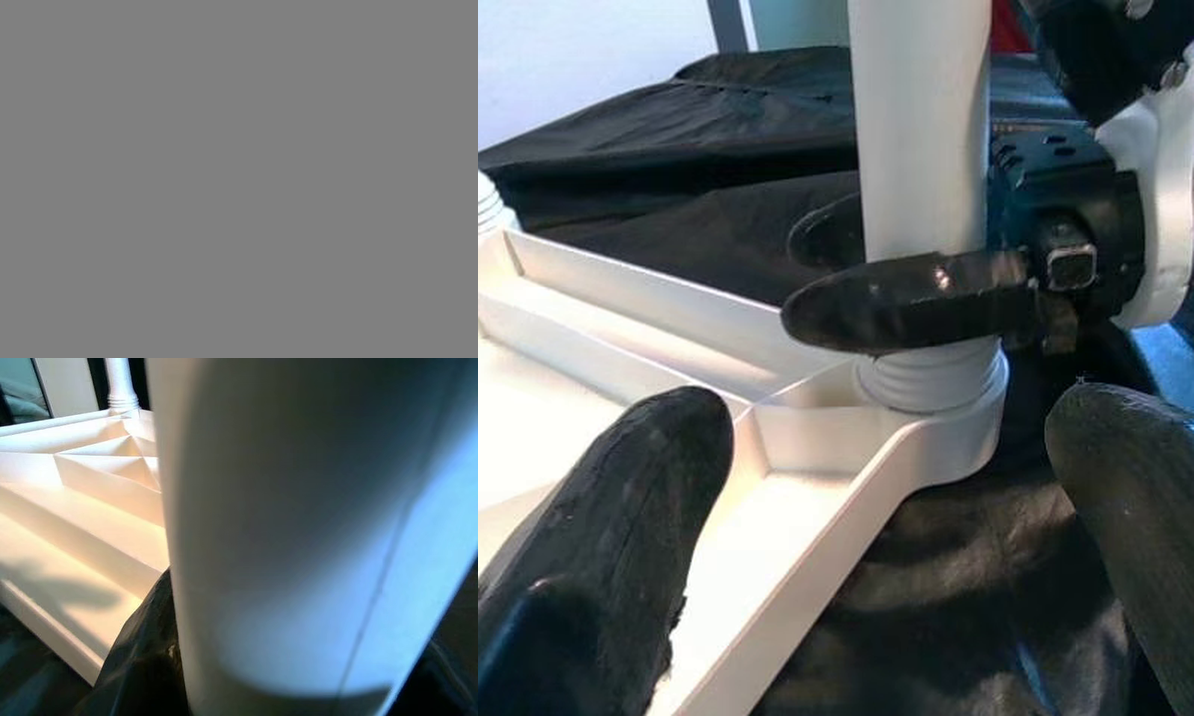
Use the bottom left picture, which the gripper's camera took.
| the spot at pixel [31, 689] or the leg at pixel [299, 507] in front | The leg at pixel [299, 507]. |
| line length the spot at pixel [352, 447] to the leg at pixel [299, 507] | 1.1 cm. |
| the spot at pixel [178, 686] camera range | 6.2 cm. |
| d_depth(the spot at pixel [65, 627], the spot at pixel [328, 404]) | 14.5 cm. |
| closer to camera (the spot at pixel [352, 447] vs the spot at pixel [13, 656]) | The spot at pixel [352, 447]. |
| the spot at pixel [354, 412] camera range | 3.8 cm. |
